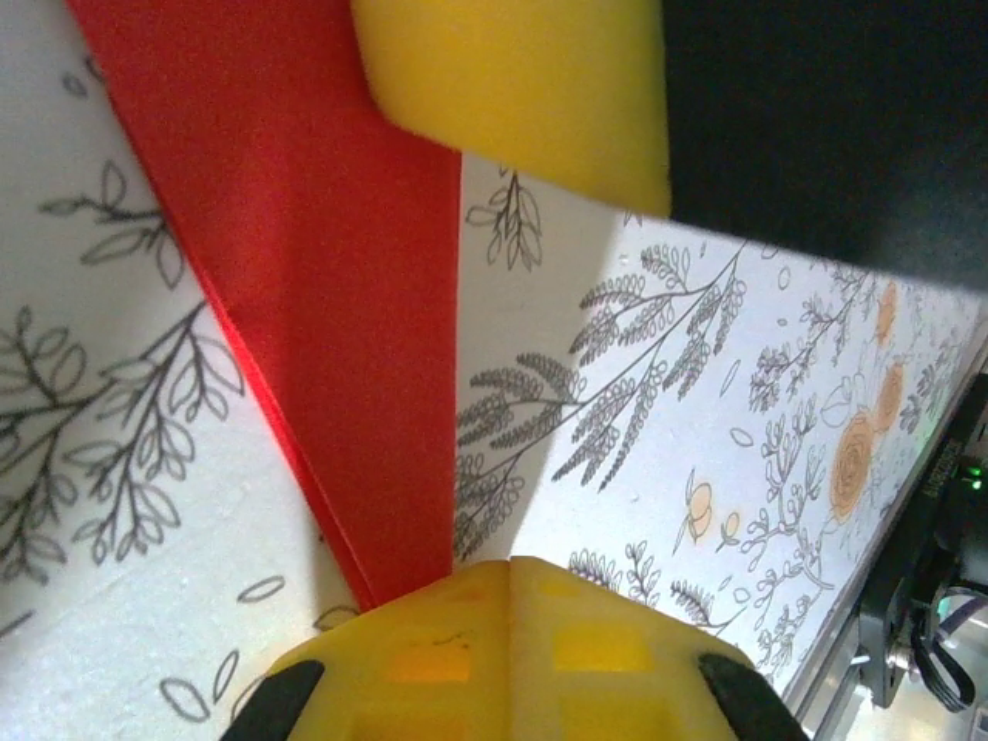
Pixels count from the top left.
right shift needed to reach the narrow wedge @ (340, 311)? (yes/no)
No
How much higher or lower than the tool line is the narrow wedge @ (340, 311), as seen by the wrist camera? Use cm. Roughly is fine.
5 up
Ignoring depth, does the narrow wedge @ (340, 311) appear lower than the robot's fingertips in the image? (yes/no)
No
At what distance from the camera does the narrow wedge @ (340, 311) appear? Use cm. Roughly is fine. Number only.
7
